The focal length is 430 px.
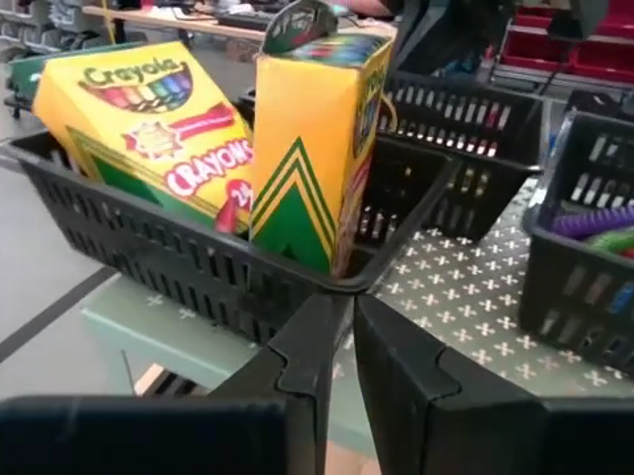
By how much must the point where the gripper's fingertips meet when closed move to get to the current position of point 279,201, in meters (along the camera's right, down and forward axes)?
(-0.019, -0.031, 0.023)

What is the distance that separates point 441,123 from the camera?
30.4 centimetres

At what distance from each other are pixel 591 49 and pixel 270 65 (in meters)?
4.467

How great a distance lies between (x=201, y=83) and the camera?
0.203 m

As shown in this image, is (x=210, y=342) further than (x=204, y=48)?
No

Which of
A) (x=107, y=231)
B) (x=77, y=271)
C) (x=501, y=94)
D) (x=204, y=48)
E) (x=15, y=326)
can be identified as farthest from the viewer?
(x=204, y=48)

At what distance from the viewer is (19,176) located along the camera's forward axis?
2.256 meters

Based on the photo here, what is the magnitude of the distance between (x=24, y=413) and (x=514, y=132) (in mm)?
308

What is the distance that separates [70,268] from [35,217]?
491mm

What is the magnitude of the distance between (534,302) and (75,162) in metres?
0.189

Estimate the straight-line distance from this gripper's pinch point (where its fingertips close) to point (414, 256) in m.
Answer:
0.114

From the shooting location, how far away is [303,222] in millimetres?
134

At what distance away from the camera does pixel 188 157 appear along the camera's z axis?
0.176 m

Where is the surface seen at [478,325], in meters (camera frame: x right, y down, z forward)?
(0.067, 0.036, 0.178)

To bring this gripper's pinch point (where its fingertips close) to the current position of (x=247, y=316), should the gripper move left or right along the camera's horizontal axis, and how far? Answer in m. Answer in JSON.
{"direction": "left", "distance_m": 0.032}

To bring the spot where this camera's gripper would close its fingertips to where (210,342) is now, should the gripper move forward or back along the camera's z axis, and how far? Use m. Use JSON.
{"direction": "forward", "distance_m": 0.054}

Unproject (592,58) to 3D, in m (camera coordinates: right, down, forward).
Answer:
(2.314, -1.506, 3.646)

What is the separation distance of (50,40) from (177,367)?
9.727ft

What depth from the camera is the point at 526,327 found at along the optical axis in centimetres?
17.0

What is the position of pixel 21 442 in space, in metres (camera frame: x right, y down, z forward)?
(-0.025, 0.017, 0.034)

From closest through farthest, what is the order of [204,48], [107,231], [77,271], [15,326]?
[107,231], [15,326], [77,271], [204,48]

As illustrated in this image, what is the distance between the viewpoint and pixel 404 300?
18.7 cm

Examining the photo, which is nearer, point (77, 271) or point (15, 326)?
point (15, 326)

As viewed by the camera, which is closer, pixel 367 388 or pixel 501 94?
pixel 367 388

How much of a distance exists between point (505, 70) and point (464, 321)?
4.452 m

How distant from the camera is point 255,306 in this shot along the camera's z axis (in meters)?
0.145

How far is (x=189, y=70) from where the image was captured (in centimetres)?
20.3
